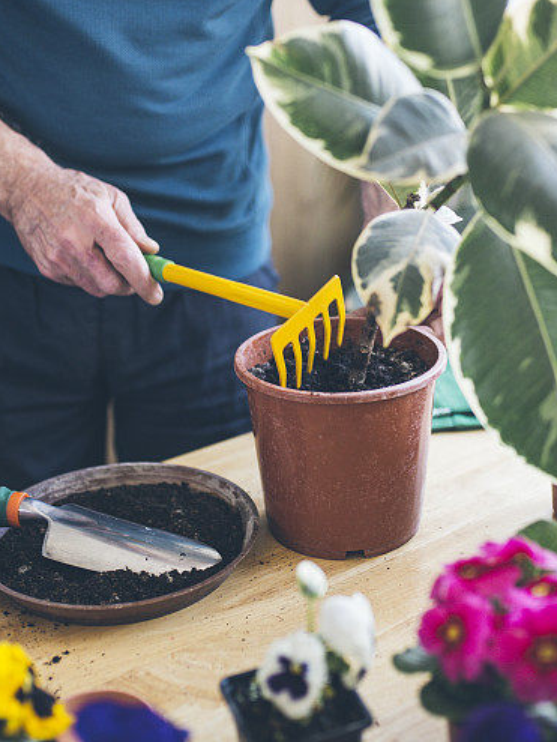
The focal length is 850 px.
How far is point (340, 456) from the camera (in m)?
0.837
